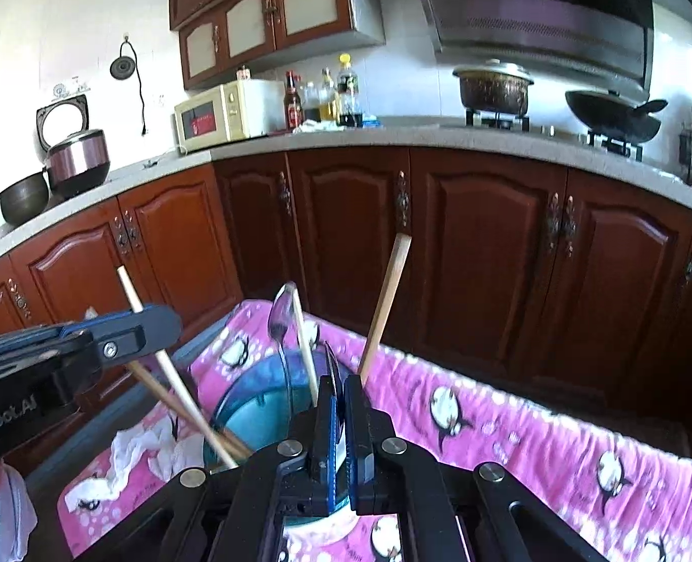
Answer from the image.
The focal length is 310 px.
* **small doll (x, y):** no small doll in this image
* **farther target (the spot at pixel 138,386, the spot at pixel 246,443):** spot at pixel 138,386
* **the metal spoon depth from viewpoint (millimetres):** 208
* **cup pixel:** 249,418
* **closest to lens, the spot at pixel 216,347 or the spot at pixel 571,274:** spot at pixel 216,347
